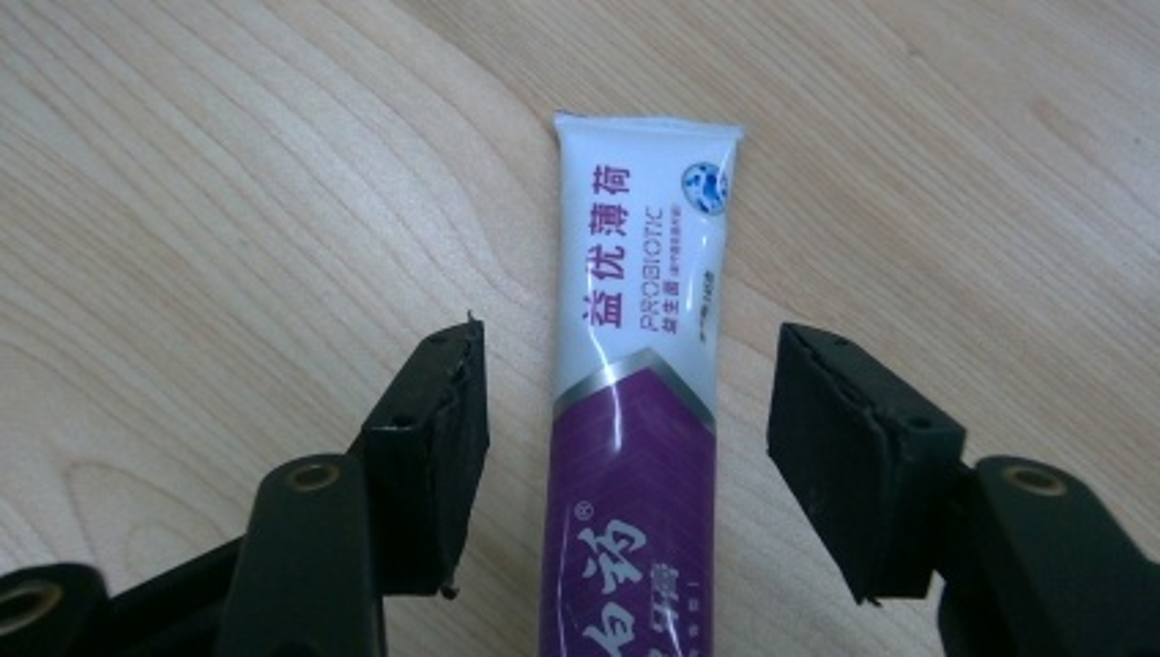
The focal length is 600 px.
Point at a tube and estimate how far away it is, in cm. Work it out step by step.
Pixel: (647, 168)
Edges: (553, 384), (714, 389)
Apparent span = √((714 - 553)² + (389 - 384)²) = 161 px
Real span ≈ 3.4 cm
Distance = focal length × real span / apparent span = 600 × 3.4 / 161 = 12.7 cm
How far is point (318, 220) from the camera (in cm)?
14.2
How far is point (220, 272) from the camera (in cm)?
13.7
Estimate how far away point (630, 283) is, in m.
0.12
